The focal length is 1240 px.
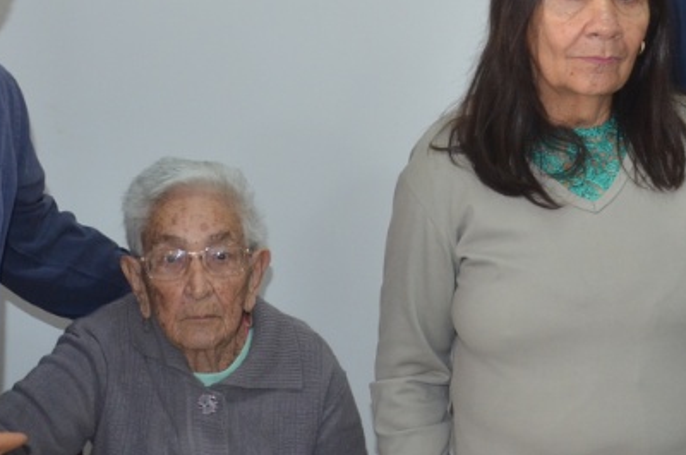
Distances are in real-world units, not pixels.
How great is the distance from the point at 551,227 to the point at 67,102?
131 cm

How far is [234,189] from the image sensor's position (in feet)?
6.97

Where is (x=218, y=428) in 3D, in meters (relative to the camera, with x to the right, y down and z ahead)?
(-0.20, 0.32, 2.06)

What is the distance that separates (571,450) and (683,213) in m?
0.34

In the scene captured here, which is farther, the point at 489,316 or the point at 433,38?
the point at 433,38

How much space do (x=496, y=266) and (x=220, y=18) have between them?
1163 mm

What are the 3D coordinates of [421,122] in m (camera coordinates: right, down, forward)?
(0.17, -0.23, 2.66)

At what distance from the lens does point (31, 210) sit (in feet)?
6.69

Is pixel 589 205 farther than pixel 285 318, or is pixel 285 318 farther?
pixel 285 318

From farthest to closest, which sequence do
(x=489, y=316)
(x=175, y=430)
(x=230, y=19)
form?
(x=230, y=19) > (x=175, y=430) > (x=489, y=316)

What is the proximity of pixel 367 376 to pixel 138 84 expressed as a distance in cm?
80

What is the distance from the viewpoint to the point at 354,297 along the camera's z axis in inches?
107

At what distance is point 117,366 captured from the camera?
82.3 inches

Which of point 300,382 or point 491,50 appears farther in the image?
point 300,382

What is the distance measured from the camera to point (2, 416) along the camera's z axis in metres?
2.01

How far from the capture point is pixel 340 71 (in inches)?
102

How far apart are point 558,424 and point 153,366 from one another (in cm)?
78

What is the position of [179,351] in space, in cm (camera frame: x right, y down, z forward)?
(-27, 20, 210)

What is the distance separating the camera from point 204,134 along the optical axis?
2.60m

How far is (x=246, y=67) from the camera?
257cm

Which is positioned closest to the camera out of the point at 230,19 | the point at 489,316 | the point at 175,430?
the point at 489,316

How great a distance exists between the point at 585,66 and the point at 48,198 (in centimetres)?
95

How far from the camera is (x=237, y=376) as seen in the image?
2.07 meters
